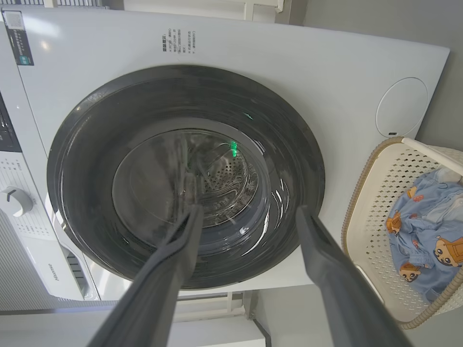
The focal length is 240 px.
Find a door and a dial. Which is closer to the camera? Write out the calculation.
Door: pixel (78, 158), depth ≈ 35.6 cm
Dial: pixel (13, 201), depth ≈ 40.3 cm
Comparison: 35.6 < 40.3
Closer: door
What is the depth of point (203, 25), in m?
0.317
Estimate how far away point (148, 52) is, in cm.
32.3
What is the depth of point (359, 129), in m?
0.433
